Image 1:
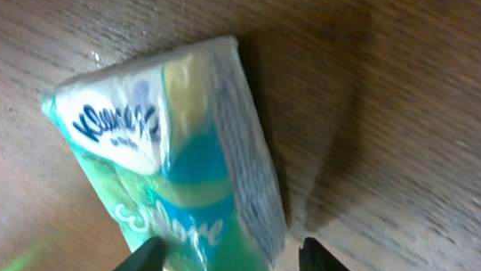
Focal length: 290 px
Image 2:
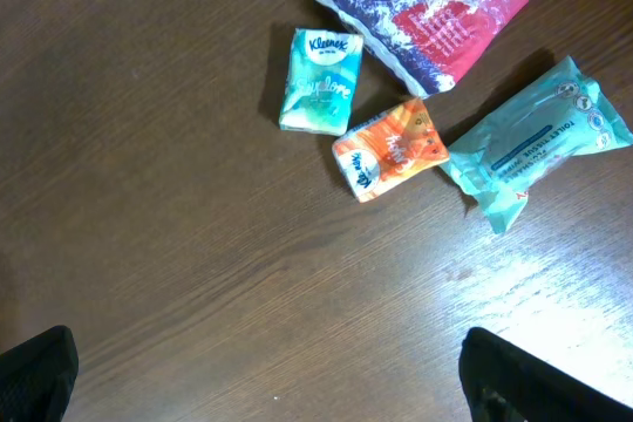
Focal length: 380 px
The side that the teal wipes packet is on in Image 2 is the right.
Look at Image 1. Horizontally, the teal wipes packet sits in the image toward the left.
